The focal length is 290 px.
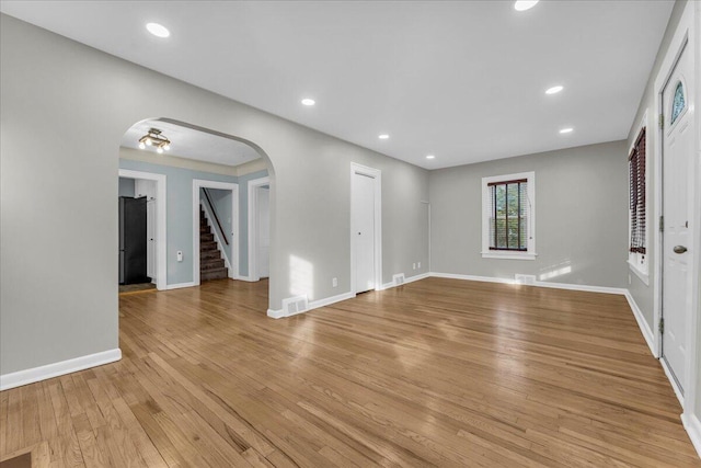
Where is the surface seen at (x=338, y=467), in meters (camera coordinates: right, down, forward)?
(-0.05, 1.07, 1.34)

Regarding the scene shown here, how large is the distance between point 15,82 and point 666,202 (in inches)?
191

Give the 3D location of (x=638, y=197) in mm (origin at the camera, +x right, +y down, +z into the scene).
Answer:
(3460, -435, 3506)

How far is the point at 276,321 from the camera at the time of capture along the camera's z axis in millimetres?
3586

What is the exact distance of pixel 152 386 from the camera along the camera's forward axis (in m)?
2.07

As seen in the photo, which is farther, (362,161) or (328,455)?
(362,161)

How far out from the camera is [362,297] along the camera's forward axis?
491 centimetres

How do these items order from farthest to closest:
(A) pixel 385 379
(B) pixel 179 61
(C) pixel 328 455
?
1. (B) pixel 179 61
2. (A) pixel 385 379
3. (C) pixel 328 455

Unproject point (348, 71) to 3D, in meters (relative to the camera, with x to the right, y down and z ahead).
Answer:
(-0.02, -1.53, 2.75)

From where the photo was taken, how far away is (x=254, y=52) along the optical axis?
2.45 m

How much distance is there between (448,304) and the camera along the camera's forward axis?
175 inches

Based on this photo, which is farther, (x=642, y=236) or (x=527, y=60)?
(x=642, y=236)

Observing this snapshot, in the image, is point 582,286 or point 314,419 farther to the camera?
point 582,286

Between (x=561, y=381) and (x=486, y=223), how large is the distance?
464cm

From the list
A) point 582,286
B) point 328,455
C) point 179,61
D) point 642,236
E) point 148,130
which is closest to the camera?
point 328,455

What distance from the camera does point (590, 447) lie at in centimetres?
145

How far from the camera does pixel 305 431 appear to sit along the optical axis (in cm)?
159

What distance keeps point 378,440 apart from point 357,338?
59.2 inches

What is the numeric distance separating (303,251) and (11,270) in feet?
8.77

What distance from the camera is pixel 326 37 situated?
227 centimetres

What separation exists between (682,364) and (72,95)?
187 inches

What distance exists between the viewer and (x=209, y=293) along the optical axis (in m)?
5.35

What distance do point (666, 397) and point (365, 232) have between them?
4.01 m
